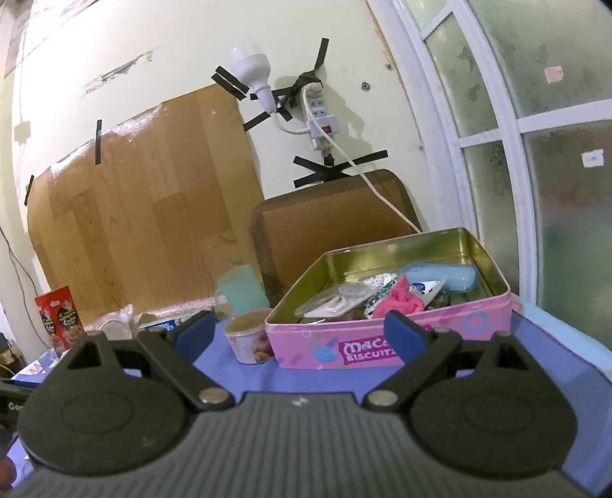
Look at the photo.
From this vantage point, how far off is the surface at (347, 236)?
Maybe 610 mm.
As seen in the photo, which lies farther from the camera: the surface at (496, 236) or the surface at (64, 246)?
The surface at (64, 246) is deeper.
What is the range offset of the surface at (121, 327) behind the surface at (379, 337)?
About 262 mm further away.
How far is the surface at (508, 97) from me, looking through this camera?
298 mm from the camera.
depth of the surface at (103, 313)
Roughly 669 mm from the viewpoint.
